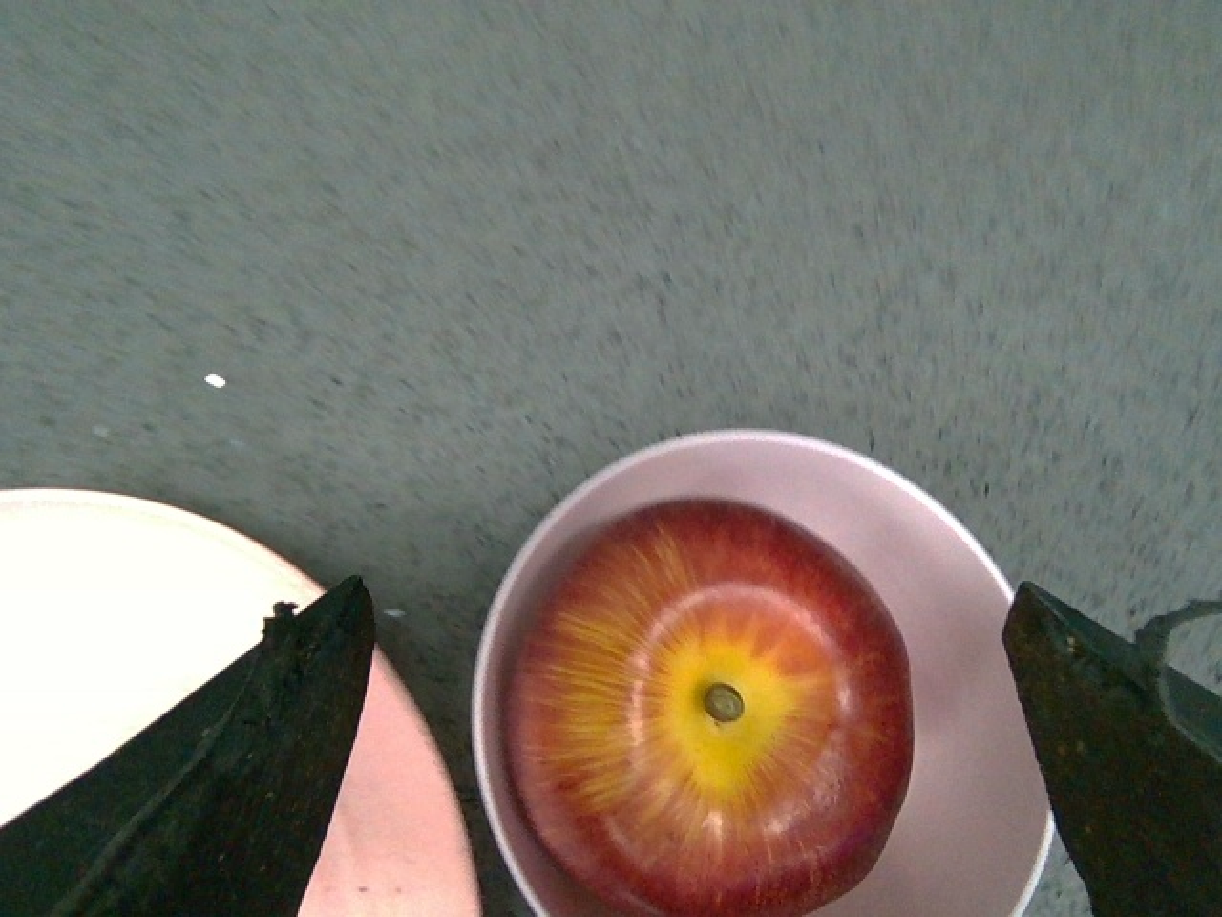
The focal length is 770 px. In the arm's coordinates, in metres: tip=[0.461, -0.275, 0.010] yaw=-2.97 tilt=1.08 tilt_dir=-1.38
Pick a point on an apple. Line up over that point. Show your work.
Apple: at (711, 698)
Spot straight below the gripper: (670, 679)
Gap right in the picture ≈ 0.007 m
Gap up in the picture ≈ -0.003 m
Picture right, in the arm's axes = (cos(yaw), sin(yaw)) = (cos(-2.97), sin(-2.97)) = (-0.985, -0.171)
Picture up, in the arm's axes = (-sin(yaw), cos(yaw)) = (0.171, -0.985)
Move = gap right · picture right + gap up · picture up = 0.007 · (-0.985, -0.171) + (-0.003) · (0.171, -0.985) = (-0.007, 0.002) m
Target = tip + move = (0.461, -0.275) + (-0.007, 0.002) = (0.454, -0.273) m
Length of the move = √((-0.007)² + 0.002²) = 0.007 m
Lined up already (within 0.02 m)? 0.007 < 0.02, so yes
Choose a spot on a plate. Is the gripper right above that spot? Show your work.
Plate: at (134, 597)
Spot straight below the gripper: (670, 679)
Gap right in the picture ≈ -0.130 m
Gap up in the picture ≈ 0.032 m
Picture right, in the arm's axes = (cos(yaw), sin(yaw)) = (cos(-2.97), sin(-2.97)) = (-0.985, -0.171)
Picture up, in the arm's axes = (-sin(yaw), cos(yaw)) = (0.171, -0.985)
Move = gap right · picture right + gap up · picture up = -0.130 · (-0.985, -0.171) + 0.032 · (0.171, -0.985) = (0.134, -0.009) m
Target = tip + move = (0.461, -0.275) + (0.134, -0.009) = (0.595, -0.284) m
Length of the move = √(0.134² + (-0.009)²) = 0.134 m
Lined up (within 0.02 m)? 0.134 ≥ 0.02, so no
